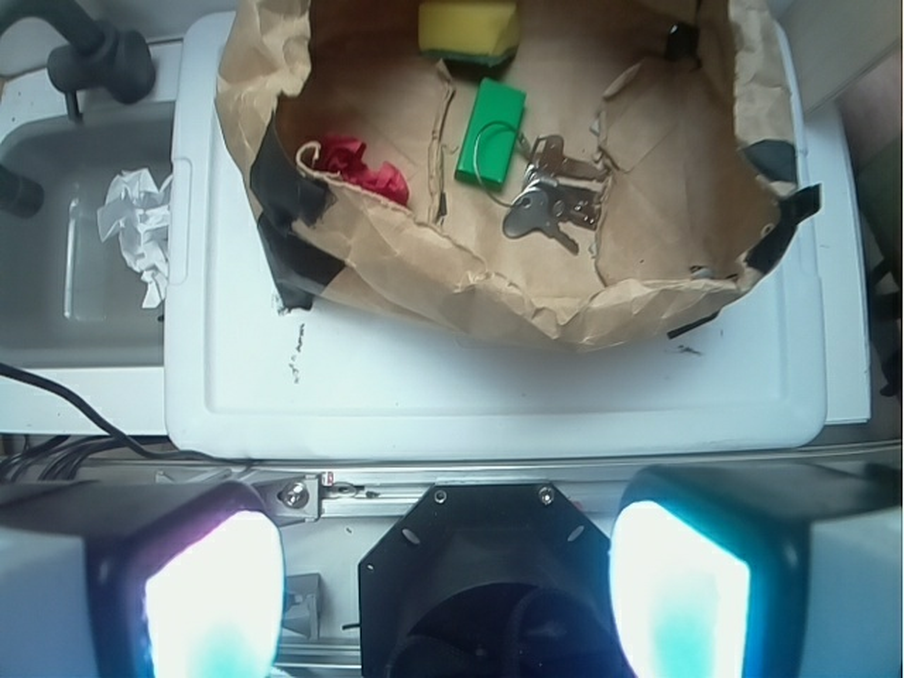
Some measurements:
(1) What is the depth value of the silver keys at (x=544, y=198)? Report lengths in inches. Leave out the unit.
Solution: 11.2
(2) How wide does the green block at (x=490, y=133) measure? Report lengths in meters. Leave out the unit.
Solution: 0.030
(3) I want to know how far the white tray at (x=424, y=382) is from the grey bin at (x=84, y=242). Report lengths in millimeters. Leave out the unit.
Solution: 282
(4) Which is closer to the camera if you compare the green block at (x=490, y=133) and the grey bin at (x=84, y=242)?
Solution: green block
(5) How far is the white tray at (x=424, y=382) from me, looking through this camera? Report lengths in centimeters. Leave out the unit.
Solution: 28.4
